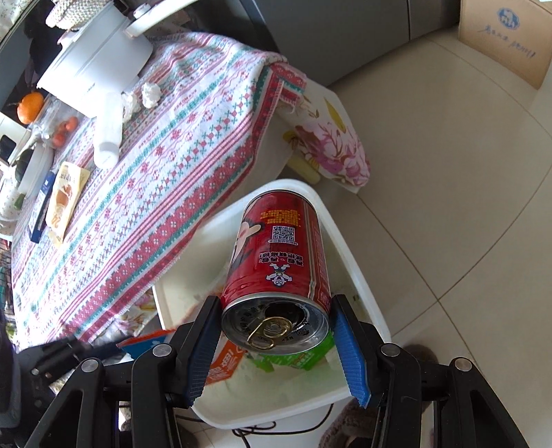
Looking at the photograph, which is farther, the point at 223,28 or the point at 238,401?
the point at 223,28

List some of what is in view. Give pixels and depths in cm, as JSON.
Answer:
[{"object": "can", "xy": [276, 275], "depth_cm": 9.0}, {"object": "bin", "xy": [358, 275], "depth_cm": 21.8}]

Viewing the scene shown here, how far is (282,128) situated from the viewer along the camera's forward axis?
14.57 inches

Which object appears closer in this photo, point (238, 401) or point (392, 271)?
point (238, 401)

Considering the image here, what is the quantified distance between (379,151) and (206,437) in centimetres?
78.4

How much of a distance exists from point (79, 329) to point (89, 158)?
30.7cm

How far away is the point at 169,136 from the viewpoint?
0.28 metres

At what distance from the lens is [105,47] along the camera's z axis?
11.61 inches

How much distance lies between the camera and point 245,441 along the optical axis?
0.43 metres

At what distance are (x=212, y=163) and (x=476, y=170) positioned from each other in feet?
1.79

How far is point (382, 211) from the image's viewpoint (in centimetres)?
47.9

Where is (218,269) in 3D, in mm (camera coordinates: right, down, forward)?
(-83, 53, 355)

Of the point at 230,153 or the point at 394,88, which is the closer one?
the point at 230,153

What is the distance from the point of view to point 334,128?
0.35 meters

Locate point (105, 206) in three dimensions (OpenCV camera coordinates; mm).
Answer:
(-242, -36, 305)

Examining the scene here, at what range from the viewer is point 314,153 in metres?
0.40

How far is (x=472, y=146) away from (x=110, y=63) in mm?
785

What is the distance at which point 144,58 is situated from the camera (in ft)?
1.25
